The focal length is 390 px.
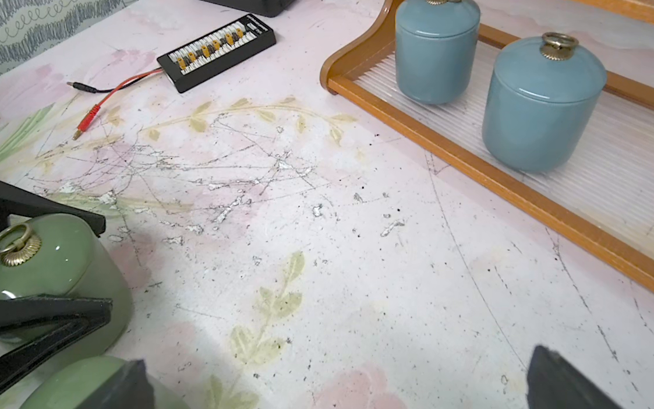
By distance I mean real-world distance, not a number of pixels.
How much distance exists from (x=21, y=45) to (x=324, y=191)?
56.9 centimetres

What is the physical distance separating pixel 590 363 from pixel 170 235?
1.077ft

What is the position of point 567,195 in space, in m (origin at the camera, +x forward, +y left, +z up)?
(0.316, -0.197, 0.008)

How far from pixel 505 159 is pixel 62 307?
0.32 metres

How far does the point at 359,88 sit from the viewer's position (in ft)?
1.31

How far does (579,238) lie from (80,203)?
43.8cm

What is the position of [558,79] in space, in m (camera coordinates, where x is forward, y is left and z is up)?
(0.259, -0.161, 0.081)

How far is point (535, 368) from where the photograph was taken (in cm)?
9.5

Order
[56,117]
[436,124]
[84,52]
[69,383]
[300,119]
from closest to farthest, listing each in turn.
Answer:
1. [69,383]
2. [436,124]
3. [300,119]
4. [56,117]
5. [84,52]

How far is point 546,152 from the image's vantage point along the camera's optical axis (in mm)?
294

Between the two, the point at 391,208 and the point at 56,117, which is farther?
the point at 56,117

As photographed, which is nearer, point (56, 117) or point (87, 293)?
point (87, 293)

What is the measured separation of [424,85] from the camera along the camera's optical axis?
36.0 cm

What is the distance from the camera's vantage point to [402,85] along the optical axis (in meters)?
0.38

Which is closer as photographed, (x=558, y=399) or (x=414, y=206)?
(x=558, y=399)

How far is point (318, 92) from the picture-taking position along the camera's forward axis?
0.44 m

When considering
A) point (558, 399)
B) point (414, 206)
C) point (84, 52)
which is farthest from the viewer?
point (84, 52)

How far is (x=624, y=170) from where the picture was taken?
323mm

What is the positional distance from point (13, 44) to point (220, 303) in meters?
0.57

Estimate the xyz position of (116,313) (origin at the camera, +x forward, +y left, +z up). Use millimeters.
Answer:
(297, 151, -71)

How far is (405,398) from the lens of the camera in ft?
0.85

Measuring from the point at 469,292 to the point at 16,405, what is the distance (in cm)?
32.3

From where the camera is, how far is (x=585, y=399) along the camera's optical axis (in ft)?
0.26
